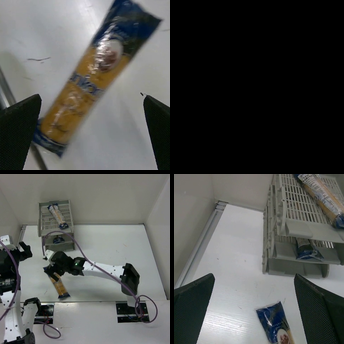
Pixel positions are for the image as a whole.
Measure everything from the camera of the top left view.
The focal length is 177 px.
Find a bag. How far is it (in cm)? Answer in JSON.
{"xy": [90, 77], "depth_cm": 27.6}
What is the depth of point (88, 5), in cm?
30.7
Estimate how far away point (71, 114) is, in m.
0.280
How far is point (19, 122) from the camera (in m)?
0.110
